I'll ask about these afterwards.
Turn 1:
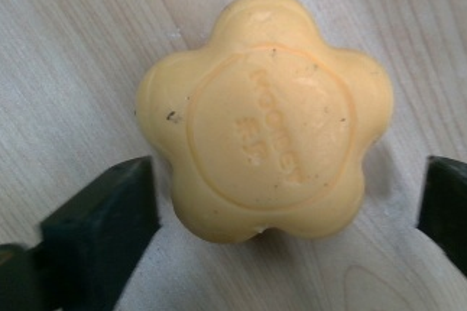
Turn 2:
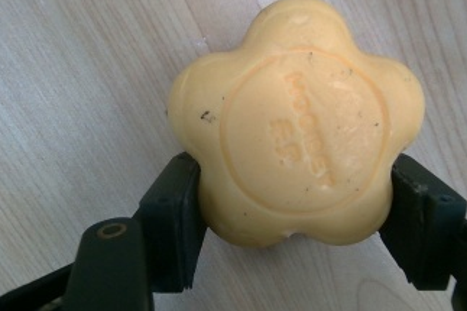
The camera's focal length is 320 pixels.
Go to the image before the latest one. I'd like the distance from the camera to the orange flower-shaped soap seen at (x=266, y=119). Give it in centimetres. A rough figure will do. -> 6
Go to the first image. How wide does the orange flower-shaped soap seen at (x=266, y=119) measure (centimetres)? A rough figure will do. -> 6
